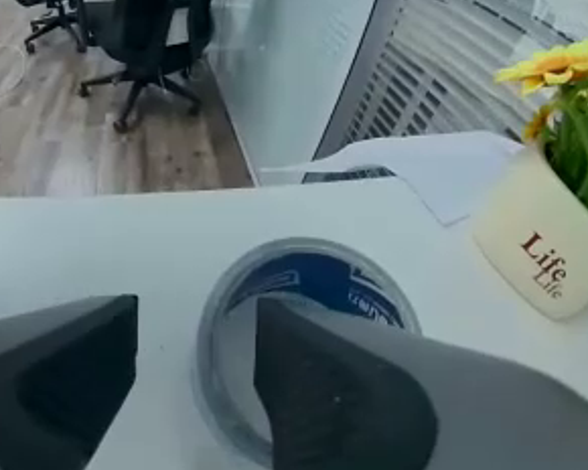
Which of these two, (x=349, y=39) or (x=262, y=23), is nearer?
(x=349, y=39)

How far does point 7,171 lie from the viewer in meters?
0.838

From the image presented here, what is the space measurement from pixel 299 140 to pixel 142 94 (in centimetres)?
100.1

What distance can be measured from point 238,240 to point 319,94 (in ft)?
2.069

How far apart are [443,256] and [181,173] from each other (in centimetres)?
108.9

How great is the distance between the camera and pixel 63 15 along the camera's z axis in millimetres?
1251

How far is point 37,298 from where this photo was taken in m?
0.125

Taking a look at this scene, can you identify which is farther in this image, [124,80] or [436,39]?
[124,80]

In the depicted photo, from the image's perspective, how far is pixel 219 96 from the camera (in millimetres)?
1473

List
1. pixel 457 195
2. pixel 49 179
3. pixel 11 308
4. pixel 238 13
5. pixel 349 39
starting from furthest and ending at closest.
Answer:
1. pixel 238 13
2. pixel 49 179
3. pixel 349 39
4. pixel 457 195
5. pixel 11 308

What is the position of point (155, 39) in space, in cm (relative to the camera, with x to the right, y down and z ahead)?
(-46.2, -68.0, 83.9)

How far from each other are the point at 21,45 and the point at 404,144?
7.674ft

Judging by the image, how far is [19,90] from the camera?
1036mm

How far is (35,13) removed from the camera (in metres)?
1.445

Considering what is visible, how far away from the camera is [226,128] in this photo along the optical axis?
4.426ft

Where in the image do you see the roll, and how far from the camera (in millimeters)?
[325,296], 154 millimeters

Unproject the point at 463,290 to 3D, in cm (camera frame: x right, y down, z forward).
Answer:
(11.6, 4.1, 21.6)

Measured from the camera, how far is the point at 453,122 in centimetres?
44.6
